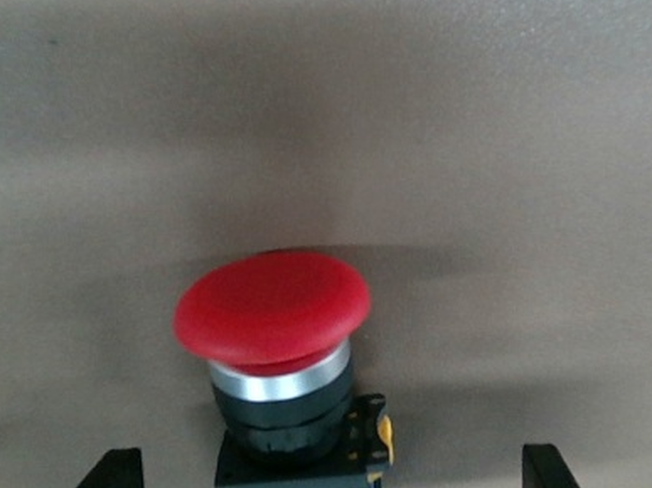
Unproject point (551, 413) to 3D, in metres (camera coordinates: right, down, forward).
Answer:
(0.057, 0.043, 0.162)

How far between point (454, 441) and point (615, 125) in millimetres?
88

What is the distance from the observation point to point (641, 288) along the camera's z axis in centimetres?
14.9

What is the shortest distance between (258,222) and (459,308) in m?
0.051

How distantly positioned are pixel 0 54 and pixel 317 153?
0.221 ft

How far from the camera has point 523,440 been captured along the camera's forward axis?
166 mm

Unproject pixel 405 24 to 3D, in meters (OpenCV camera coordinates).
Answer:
(0.016, -0.045, 0.131)

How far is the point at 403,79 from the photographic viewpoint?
0.135m

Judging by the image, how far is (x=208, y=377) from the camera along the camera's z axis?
0.534ft

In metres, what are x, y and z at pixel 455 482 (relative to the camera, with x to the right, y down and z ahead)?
(0.034, 0.063, 0.171)

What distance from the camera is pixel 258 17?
5.18 inches

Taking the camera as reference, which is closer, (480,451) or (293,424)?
(293,424)

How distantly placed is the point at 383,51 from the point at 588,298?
0.247ft

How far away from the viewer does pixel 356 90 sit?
136 mm

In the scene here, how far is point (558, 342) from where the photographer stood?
155 millimetres

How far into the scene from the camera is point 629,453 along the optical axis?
0.166 metres

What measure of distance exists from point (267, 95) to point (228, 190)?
0.023 m

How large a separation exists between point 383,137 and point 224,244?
0.142ft

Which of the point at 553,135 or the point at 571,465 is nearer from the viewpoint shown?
the point at 553,135

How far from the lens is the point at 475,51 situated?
13.2 cm
